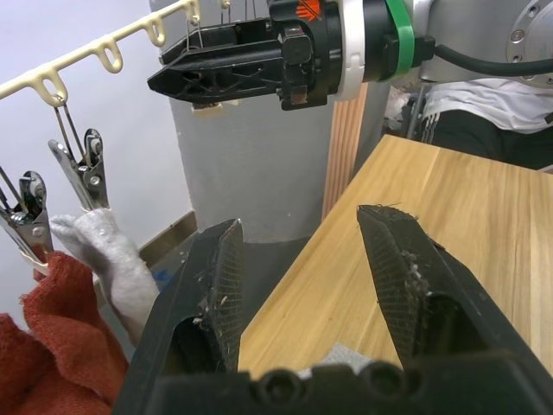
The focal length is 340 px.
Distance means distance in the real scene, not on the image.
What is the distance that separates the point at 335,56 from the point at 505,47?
90mm

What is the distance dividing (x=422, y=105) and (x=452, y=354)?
1057mm

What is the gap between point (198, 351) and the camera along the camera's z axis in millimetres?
66

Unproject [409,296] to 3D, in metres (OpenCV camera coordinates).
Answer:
(0.026, 0.019, 0.070)

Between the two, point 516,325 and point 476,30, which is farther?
point 516,325

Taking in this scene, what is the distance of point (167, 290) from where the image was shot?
0.07 m

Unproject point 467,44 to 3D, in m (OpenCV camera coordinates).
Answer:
(0.101, -0.089, 0.184)

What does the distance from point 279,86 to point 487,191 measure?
44.9 centimetres

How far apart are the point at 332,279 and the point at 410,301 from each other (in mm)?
324

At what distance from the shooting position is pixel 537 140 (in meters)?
0.88

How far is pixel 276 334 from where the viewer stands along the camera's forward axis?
332 mm

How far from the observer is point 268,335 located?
331 mm

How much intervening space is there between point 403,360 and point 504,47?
181mm

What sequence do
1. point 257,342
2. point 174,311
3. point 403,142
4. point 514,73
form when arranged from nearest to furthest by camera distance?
point 174,311 → point 514,73 → point 257,342 → point 403,142

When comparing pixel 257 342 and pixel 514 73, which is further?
pixel 257 342

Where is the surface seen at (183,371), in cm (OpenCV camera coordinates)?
(-1.9, 3.1, 6.3)

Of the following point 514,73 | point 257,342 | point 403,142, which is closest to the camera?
point 514,73

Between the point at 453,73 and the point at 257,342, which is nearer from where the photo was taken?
the point at 453,73

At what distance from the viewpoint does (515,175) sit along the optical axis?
1.764 feet

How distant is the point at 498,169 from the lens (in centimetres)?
55.1

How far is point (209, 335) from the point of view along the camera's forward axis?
0.07 metres

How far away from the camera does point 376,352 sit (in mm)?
317

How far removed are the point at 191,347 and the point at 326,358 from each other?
27.8 centimetres
